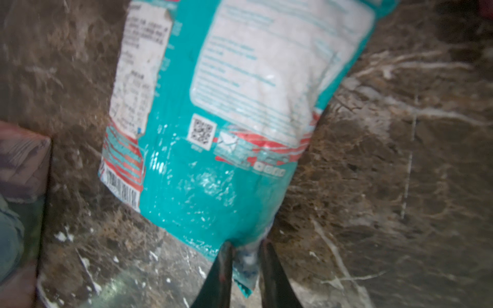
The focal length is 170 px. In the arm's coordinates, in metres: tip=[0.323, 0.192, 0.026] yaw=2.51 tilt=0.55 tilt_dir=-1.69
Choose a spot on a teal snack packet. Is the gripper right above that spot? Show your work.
Teal snack packet: at (226, 106)
Where the gripper would land: (244, 250)
Error right in the image ≈ 0.000 m
Error up in the image ≈ 0.067 m
Image right, in the arm's axes = (cos(yaw), sin(yaw)) = (cos(2.51), sin(2.51)) = (-0.807, 0.590)
Image up, in the arm's axes = (-sin(yaw), cos(yaw)) = (-0.590, -0.807)
Move = error right × image right + error up × image up = 0.000 × (-0.807, 0.590) + 0.067 × (-0.590, -0.807) = (-0.040, -0.054) m
Goal = tip + move = (0.323, 0.192) + (-0.040, -0.054) = (0.283, 0.138) m
Distance to move = √((-0.040)² + (-0.054)²) = 0.067 m
Lined up (within 0.02 m)? 0.067 ≥ 0.02, so no
